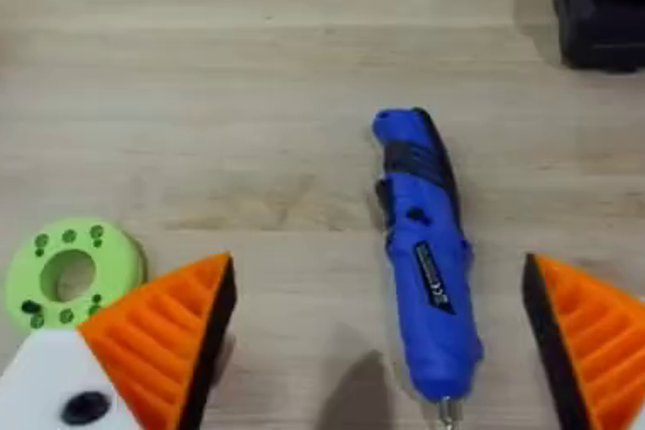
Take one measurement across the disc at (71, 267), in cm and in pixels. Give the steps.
Physical size ≈ 8.9 cm
Edge pixels: (7, 309), (125, 234)
Apparent size = √((125 - 7)² + (309 - 234)²) = 140 px
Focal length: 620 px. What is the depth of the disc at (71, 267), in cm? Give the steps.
Depth = focal length · physical size / apparent size = 620 · 8.9 / 140 = 39.4 cm
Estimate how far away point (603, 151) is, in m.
0.459
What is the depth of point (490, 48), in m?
0.497
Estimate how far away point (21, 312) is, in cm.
40.7
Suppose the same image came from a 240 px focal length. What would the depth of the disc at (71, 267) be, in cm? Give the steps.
Depth = focal length · physical size / apparent size = 240 · 8.9 / 140 = 15.3 cm
